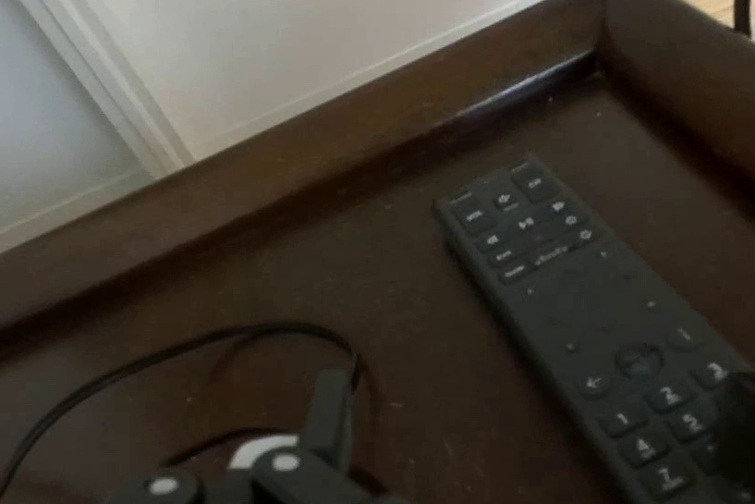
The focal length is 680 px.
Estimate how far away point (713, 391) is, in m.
0.174
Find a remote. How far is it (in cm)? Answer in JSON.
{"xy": [631, 356], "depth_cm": 18.9}
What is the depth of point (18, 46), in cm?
124.4
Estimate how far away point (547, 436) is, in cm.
20.4
